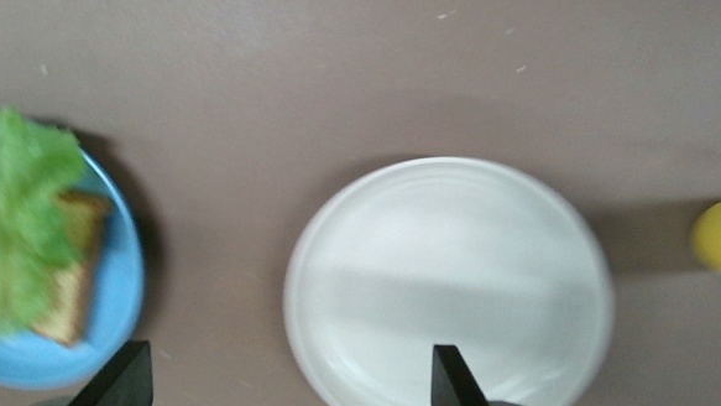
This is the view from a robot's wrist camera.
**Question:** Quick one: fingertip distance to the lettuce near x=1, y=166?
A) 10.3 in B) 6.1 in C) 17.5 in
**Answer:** A

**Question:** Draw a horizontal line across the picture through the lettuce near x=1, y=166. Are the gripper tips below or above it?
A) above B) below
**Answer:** B

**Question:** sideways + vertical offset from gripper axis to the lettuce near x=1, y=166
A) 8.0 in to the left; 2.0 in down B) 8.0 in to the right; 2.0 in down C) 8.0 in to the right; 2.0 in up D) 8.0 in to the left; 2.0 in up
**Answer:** D

